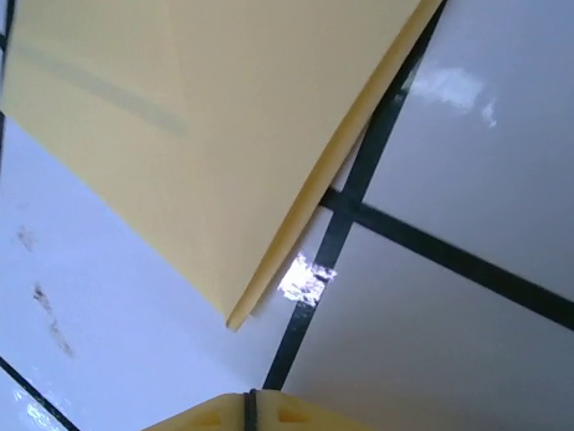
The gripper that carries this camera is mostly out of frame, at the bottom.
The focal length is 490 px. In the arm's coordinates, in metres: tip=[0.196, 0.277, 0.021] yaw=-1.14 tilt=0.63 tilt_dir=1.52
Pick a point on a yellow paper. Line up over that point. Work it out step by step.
Yellow paper: pixel (204, 75)
Going straight down, the gripper lands at: (280, 394)
Error right in the picture ≈ -0.015 m
Error up in the picture ≈ 0.065 m
Picture right, in the arm's axes = (cos(yaw), sin(yaw)) = (cos(-1.14), sin(-1.14)) = (0.418, -0.909)
Picture up, in the arm's axes = (-sin(yaw), cos(yaw)) = (0.909, 0.418)
Move = error right × picture right + error up × picture up = -0.015 × (0.418, -0.909) + 0.065 × (0.909, 0.418) = (0.053, 0.041) m
Target = tip + move = (0.196, 0.277) + (0.053, 0.041) = (0.249, 0.318) m
Length of the move = √(0.053² + 0.041²) = 0.067 m
Lined up before the move (within 0.02 m)? 0.067 ≥ 0.02, so no
